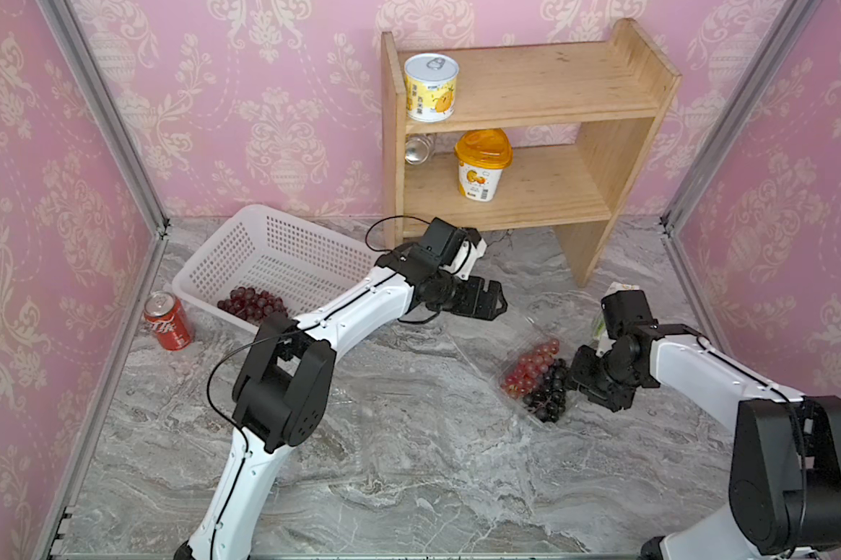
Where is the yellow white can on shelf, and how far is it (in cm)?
(430, 79), 71.6 cm
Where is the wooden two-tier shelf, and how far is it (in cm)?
(554, 139), 110.0 cm
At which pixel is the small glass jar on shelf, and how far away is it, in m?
(419, 147), 0.965 m
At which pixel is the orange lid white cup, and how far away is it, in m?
(481, 155), 0.895 m
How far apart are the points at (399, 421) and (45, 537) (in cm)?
59.9
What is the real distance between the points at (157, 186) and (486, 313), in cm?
79.7
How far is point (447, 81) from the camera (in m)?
0.717
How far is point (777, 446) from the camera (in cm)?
46.2
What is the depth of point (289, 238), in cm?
112.0
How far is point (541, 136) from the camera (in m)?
1.098
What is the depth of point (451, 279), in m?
0.848
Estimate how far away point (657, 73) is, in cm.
77.0
